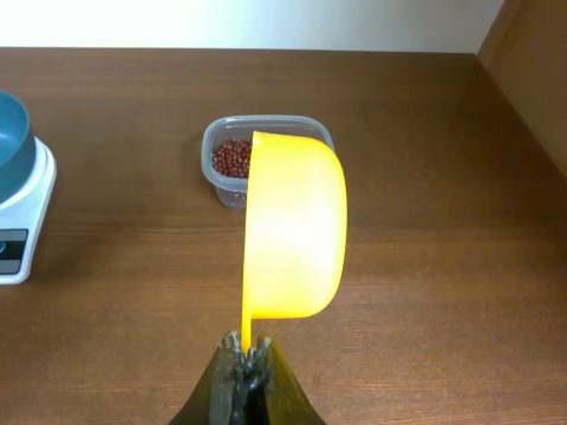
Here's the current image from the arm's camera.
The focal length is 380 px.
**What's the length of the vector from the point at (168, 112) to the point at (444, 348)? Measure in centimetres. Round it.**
My estimate is 50 cm.

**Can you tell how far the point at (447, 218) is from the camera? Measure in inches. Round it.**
About 21 in from the camera.

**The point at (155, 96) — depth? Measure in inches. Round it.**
About 24 in from the camera.

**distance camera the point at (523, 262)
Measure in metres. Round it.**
The depth is 0.50 m.

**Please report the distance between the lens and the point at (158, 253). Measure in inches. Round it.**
It's 17 in away.

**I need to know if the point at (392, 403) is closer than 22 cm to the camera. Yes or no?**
no

